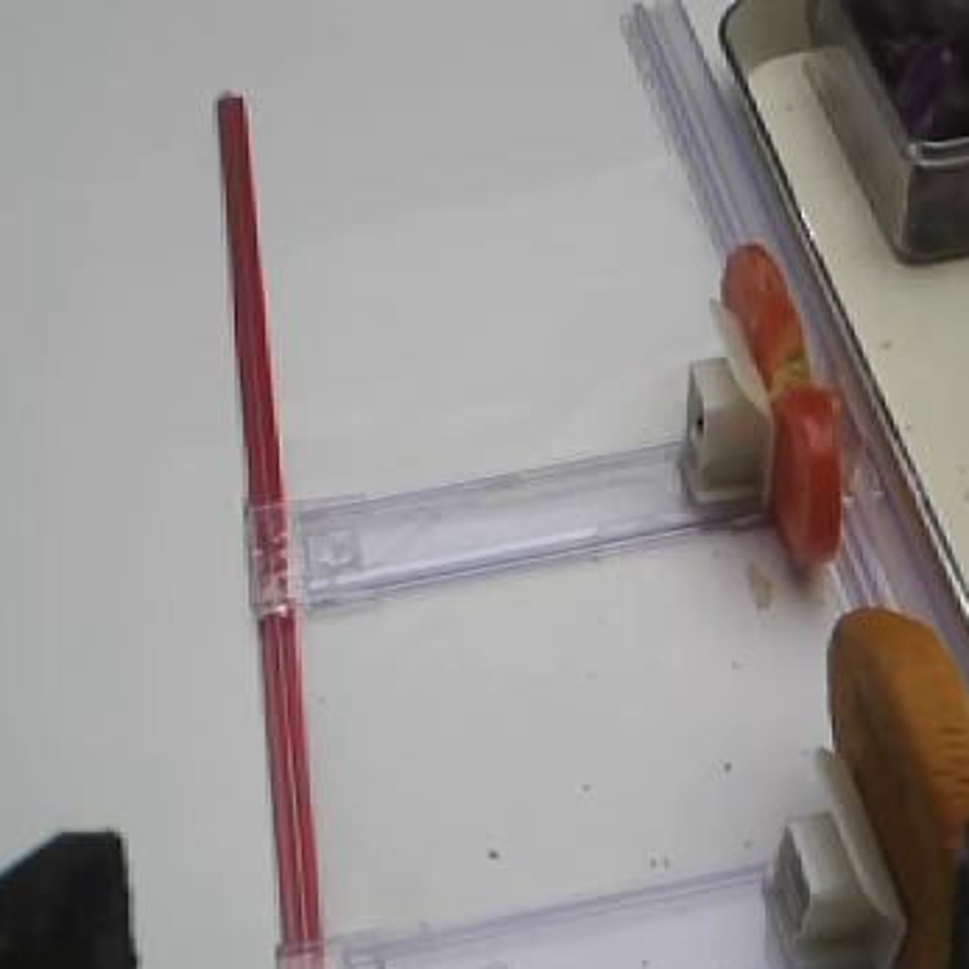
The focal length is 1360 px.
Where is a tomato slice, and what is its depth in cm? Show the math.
Pixel: (805, 411)
Opposite edges: (807, 386), (807, 568)
Span in the image = 568 - 386 = 182 px
True span ≈ 4.8 cm
Distance from the camera = focal length · true span / span in the image = 1360 · 4.8 / 182 = 35.9 cm
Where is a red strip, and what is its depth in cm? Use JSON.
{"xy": [291, 797], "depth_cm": 36.5}
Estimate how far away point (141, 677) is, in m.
0.389
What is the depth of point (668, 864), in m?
0.347
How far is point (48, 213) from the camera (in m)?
0.503
